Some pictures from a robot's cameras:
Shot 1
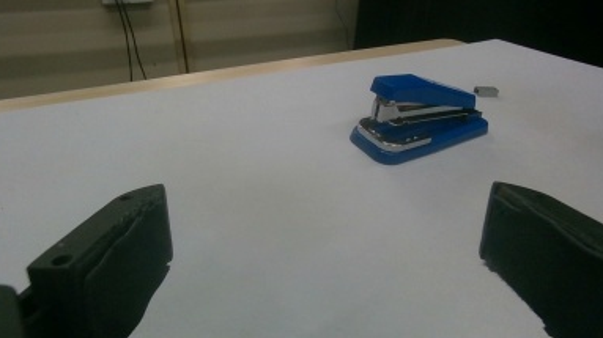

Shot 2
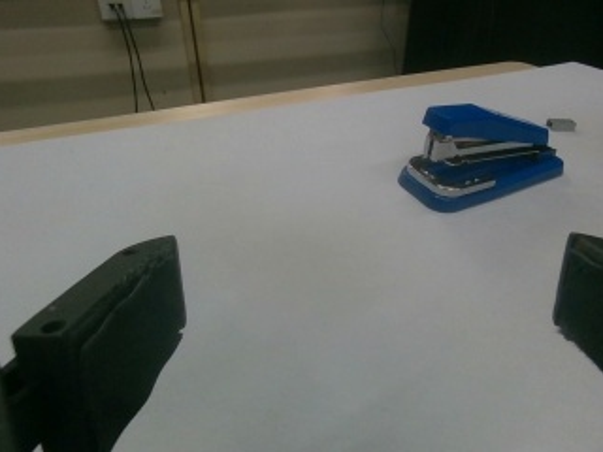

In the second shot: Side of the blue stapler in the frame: right.
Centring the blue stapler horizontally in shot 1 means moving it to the left.
